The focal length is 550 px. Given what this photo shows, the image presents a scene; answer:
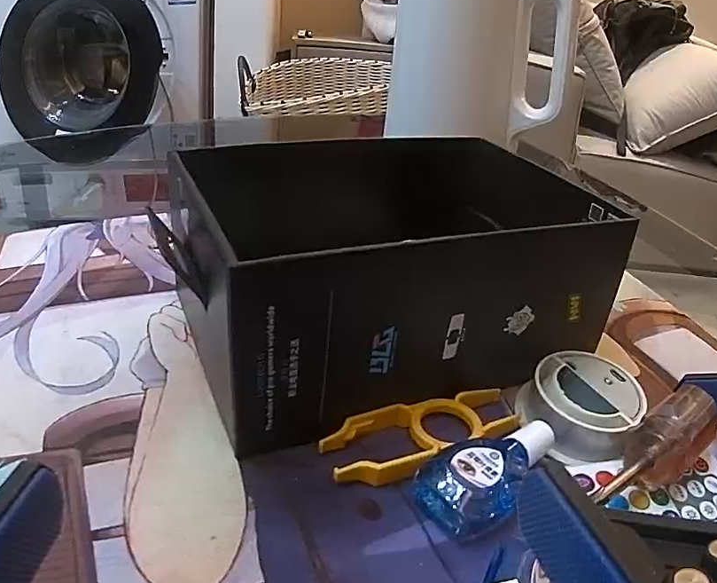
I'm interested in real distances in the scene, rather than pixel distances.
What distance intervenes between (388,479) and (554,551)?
8.5 centimetres

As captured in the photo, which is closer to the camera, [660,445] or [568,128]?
[660,445]

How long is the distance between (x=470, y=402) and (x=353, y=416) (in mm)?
51

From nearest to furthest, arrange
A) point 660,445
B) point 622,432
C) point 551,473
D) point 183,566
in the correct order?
point 551,473 < point 183,566 < point 660,445 < point 622,432

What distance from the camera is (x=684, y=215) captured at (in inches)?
47.32

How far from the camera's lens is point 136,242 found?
30.8 cm

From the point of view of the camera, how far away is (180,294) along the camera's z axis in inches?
9.81

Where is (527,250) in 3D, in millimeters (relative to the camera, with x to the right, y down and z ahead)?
(61, -15, 188)

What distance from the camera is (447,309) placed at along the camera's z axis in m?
0.184

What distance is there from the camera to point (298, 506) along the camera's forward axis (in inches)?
6.39

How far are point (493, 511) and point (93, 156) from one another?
1.731ft

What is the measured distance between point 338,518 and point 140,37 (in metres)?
1.171

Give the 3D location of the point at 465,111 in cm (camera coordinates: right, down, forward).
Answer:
(10.8, -17.6, 50.9)

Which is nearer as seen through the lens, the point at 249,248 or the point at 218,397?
the point at 218,397

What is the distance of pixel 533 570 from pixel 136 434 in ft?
0.456

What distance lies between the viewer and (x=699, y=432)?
0.539ft

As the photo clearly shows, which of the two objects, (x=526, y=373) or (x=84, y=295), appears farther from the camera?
(x=84, y=295)

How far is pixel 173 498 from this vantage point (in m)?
0.157

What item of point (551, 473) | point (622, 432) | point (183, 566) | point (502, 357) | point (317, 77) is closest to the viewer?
point (551, 473)

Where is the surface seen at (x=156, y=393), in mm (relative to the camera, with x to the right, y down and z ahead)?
(-78, 40, 199)

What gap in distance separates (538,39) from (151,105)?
959mm

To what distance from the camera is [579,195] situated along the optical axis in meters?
0.241

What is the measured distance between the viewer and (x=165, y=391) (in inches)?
7.90
